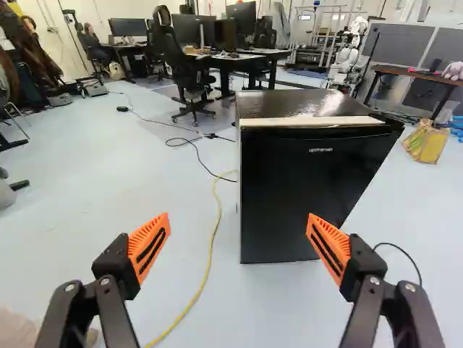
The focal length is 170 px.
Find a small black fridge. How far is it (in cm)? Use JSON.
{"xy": [314, 146], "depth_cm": 49.9}
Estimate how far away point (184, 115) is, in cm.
269.6
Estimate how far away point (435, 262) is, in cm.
97.4
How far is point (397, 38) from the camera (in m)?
2.425
